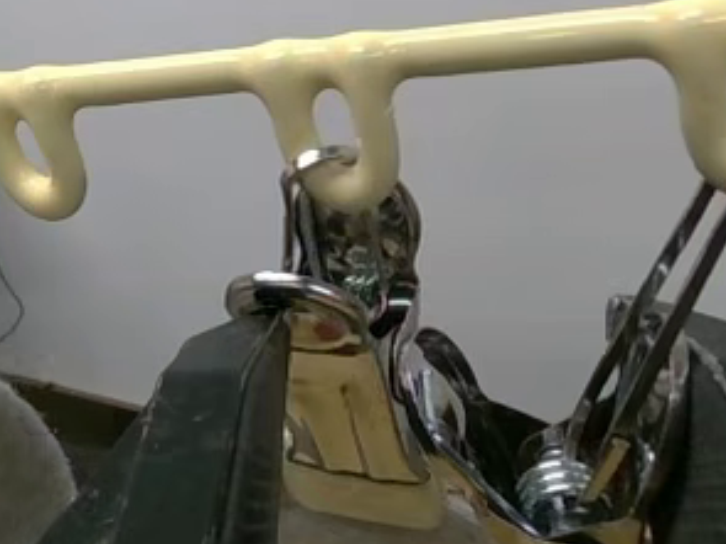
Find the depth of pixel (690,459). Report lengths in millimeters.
82 mm.
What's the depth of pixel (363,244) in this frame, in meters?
About 0.102 m from the camera.
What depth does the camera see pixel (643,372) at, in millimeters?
84 mm.
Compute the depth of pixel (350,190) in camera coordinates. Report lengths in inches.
About 3.9 in.
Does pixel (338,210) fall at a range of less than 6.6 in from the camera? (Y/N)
Y
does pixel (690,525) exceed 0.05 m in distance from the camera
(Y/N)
Y
